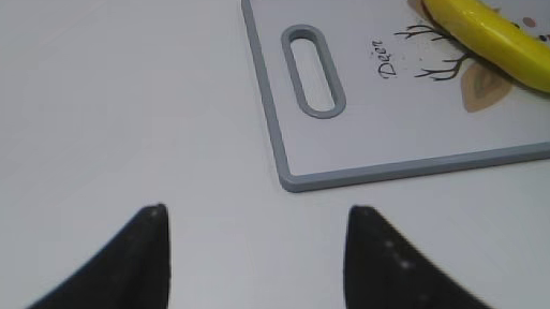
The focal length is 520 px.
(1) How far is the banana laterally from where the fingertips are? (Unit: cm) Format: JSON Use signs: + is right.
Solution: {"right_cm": 17.8}
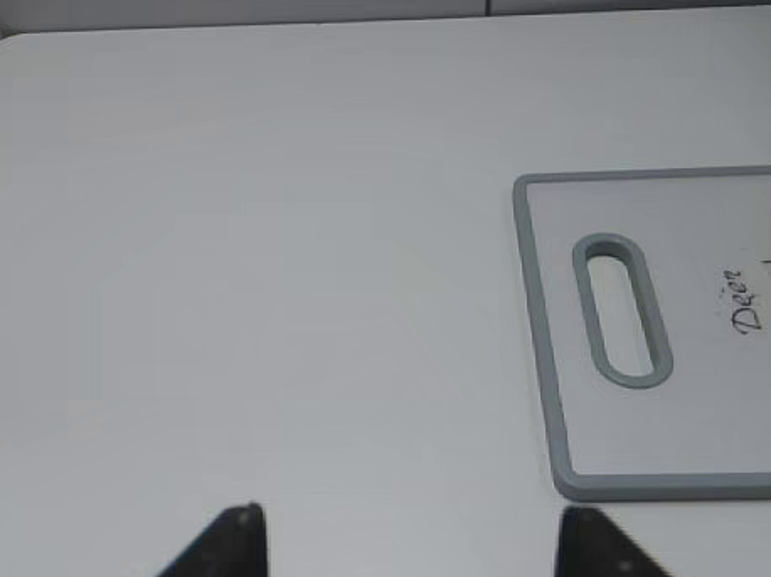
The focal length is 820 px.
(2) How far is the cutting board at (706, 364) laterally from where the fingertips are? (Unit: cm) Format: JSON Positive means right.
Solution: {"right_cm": 15.3}
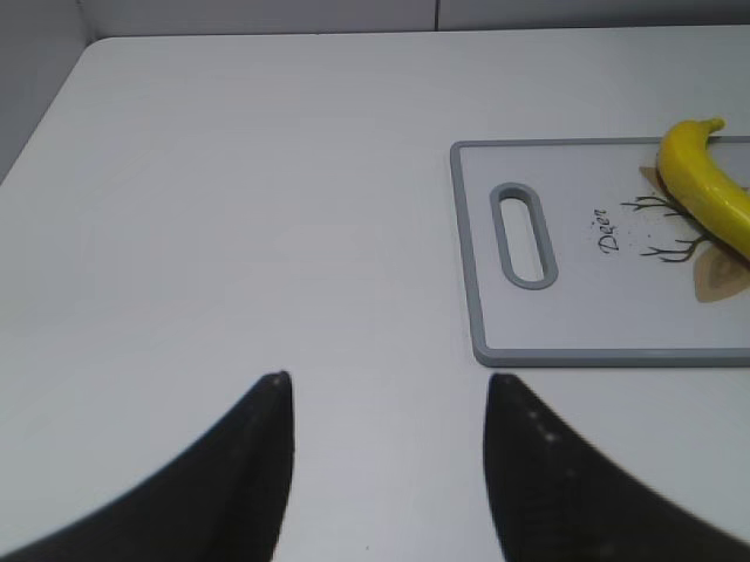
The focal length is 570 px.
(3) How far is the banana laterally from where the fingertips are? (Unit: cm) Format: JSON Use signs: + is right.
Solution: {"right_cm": 23.7}
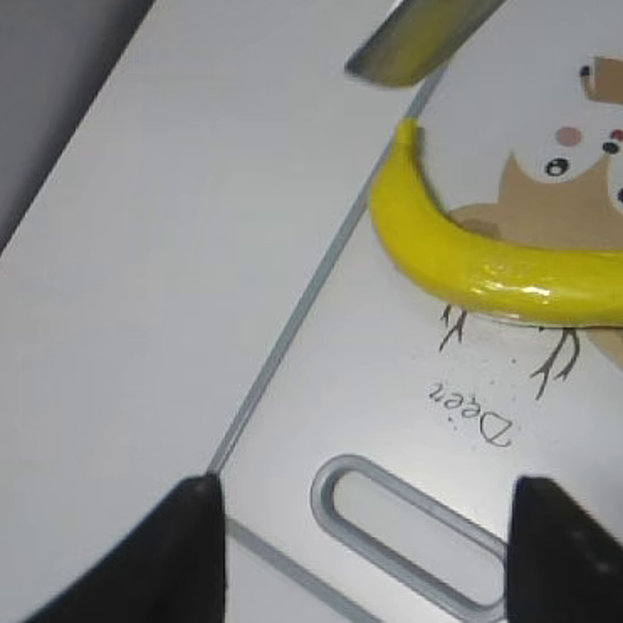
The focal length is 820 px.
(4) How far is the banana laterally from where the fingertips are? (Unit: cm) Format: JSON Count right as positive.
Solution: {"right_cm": 6.5}
